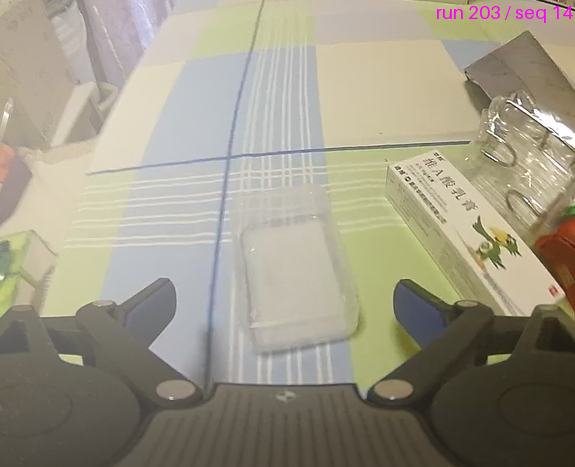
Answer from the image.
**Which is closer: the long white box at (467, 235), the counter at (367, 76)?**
The long white box.

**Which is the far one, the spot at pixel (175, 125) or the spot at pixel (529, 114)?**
The spot at pixel (175, 125).

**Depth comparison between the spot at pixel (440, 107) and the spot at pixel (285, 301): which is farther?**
The spot at pixel (440, 107).

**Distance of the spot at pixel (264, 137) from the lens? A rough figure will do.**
About 28 cm.

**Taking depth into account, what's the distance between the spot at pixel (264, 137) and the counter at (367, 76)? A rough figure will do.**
About 12 cm.

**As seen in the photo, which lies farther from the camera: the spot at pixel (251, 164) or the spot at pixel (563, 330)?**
The spot at pixel (251, 164).

